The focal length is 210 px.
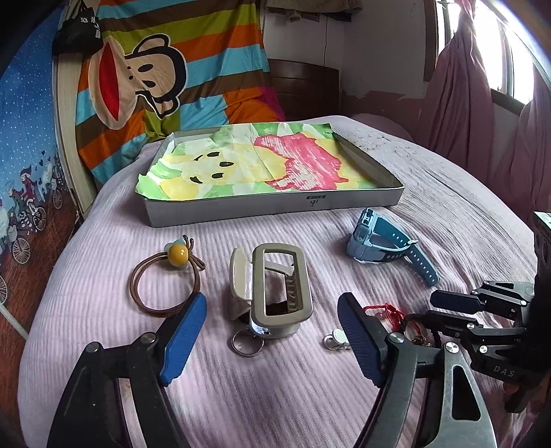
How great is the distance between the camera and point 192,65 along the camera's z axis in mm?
953

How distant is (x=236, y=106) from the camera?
107.8 cm

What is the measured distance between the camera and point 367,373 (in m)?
0.07

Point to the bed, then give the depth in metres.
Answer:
[276, 379], 0.107 metres

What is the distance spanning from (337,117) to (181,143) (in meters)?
0.44

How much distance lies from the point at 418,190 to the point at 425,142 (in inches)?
37.21

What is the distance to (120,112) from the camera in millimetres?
782

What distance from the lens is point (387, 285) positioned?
0.18m

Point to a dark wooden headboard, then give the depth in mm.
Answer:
(303,86), 1353 mm

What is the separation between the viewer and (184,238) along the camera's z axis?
0.17 meters

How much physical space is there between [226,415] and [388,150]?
0.53 metres

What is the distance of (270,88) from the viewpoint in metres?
1.23

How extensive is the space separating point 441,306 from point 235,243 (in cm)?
21.1

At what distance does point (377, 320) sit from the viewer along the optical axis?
0.276 feet

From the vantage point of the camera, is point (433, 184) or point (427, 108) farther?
point (427, 108)

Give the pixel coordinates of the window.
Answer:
(496, 52)

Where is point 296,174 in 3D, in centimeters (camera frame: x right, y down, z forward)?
(3.7, -9.9, 31.0)

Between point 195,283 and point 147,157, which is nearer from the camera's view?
point 195,283

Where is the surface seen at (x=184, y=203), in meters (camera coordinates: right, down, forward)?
(-0.084, -0.035, 0.188)

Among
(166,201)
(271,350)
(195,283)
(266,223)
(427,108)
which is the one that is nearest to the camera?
(271,350)
